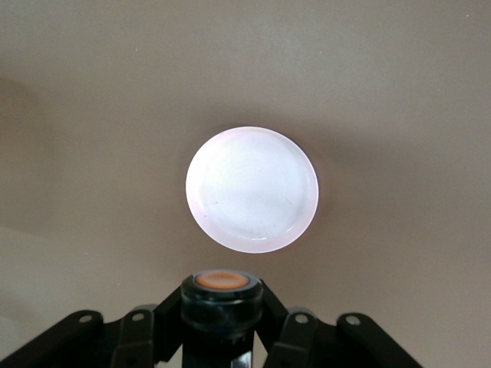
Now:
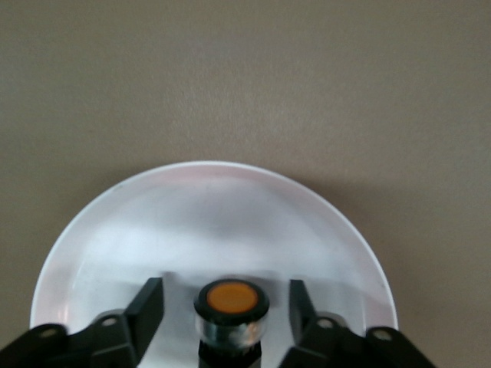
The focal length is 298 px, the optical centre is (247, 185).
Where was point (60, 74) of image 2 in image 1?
[200, 84]
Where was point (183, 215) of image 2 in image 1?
[246, 144]
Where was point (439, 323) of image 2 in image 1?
[344, 196]
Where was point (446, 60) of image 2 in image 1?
[358, 89]
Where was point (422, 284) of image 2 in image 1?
[339, 180]
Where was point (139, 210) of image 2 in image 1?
[229, 141]
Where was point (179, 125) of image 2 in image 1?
[247, 108]
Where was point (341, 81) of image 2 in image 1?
[314, 95]
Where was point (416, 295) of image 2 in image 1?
[336, 184]
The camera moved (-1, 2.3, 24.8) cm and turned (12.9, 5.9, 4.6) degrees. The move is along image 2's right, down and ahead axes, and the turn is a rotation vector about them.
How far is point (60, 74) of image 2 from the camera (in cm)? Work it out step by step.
In image 1: (200, 84)
Lens distortion: small
Without the rotation = (200, 84) rotated by (-12.9, -5.9, -4.6) degrees = (166, 158)
Parallax in x = 166 - 60 = 106 px
Pixels from centre = 166 - 247 = -81 px
Depth = (focal length * move right - pixels from centre * move ahead) / parallax = (298 * (-1) - (-81) * 24.8) / 106 = (-298 - (-2008.8)) / 106 = 1710.8 / 106 = 16.1 cm
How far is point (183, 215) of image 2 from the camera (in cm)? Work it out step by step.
In image 1: (246, 144)
Lens distortion: small
Without the rotation = (246, 144) rotated by (-12.9, -5.9, -4.6) degrees = (215, 213)
Parallax in x = 215 - 183 = 32 px
Pixels from centre = 215 - 247 = -32 px
Depth = (focal length * move right - pixels from centre * move ahead) / parallax = (298 * (-1) - (-32) * 24.8) / 32 = (-298 - (-793.6)) / 32 = 495.6 / 32 = 15.5 cm
